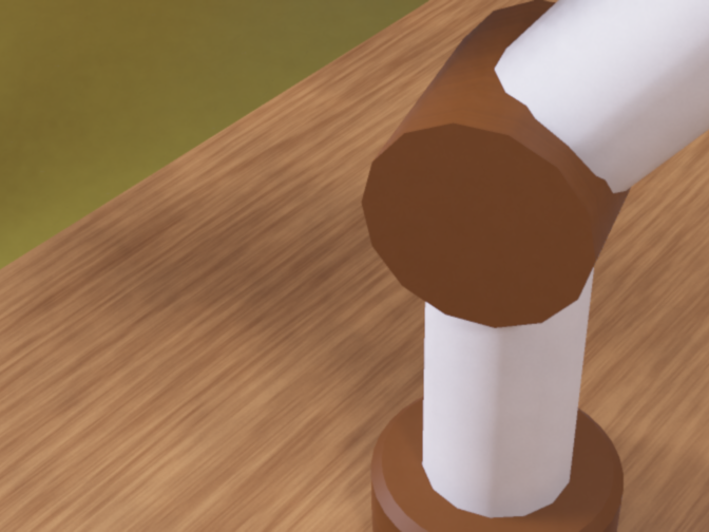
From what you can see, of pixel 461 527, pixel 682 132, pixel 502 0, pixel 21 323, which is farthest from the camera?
pixel 502 0

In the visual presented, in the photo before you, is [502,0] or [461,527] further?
[502,0]

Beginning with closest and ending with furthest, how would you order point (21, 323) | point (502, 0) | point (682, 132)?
point (682, 132) → point (21, 323) → point (502, 0)

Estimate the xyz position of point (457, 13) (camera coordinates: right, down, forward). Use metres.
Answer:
(0.063, -0.156, 0.838)

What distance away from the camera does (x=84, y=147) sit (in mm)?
2315

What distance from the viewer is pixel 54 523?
1.722ft

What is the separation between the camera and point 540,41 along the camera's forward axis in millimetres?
374

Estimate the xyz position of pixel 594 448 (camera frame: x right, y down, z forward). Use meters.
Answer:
(0.089, 0.067, 0.503)

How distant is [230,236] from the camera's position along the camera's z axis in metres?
0.67

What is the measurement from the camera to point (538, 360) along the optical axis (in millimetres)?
432

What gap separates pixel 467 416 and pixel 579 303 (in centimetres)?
5.5

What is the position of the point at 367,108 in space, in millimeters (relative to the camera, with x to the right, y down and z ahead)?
(7, -88, 755)

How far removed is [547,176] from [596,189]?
1.7cm

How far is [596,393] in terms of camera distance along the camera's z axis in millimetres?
575

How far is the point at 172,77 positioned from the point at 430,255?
214.6cm

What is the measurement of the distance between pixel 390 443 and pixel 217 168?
9.89 inches

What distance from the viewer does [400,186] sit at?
15.35 inches

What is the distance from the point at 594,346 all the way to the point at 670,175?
0.14 meters

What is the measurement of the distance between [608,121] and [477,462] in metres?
0.15

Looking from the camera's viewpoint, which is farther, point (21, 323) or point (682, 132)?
point (21, 323)

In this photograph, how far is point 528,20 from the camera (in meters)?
0.41

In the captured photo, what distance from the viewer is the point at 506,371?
0.43m
